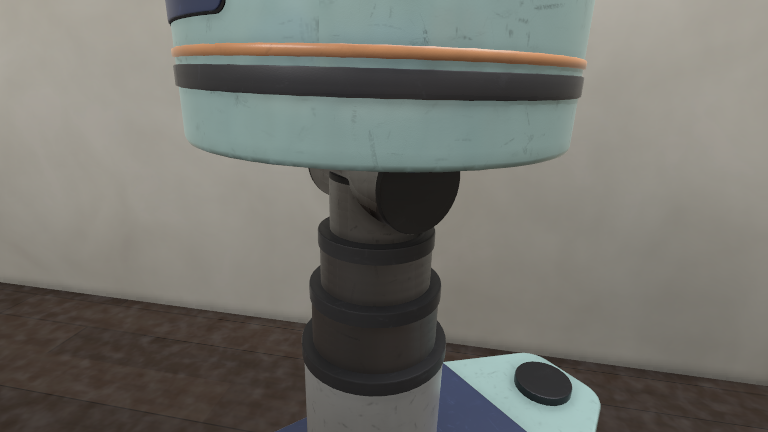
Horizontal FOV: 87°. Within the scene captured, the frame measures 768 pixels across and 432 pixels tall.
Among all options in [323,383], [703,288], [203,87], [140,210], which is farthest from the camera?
[140,210]

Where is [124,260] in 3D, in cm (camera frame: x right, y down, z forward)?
(-87.9, 15.1, 138.6)

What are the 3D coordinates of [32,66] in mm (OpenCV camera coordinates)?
(-1048, -446, 1220)

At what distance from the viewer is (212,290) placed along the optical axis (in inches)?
53.44

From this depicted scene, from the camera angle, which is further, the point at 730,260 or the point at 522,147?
the point at 730,260

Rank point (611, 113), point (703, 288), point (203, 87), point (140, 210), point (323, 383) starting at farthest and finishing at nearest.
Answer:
point (140, 210), point (703, 288), point (611, 113), point (323, 383), point (203, 87)

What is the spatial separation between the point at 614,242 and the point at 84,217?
63.96 inches

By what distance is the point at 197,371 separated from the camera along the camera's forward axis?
3.619ft

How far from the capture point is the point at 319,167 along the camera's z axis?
0.785ft

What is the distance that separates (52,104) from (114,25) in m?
0.344

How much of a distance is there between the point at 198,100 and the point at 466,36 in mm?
175

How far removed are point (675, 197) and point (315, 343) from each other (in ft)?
3.249

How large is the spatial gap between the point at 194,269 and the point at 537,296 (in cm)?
107.3

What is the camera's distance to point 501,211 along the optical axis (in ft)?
3.599

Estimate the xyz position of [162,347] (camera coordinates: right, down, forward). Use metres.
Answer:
(-0.646, 0.384, 1.194)

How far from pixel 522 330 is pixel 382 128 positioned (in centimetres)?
111.7

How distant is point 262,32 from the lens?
22.3 cm

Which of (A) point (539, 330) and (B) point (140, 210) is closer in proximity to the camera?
(A) point (539, 330)

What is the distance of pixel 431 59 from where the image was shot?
0.218 meters

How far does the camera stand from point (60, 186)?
1339 millimetres

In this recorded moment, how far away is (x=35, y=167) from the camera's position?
4.375 ft

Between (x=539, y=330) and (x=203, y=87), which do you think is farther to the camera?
(x=539, y=330)

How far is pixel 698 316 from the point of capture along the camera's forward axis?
3.569 ft
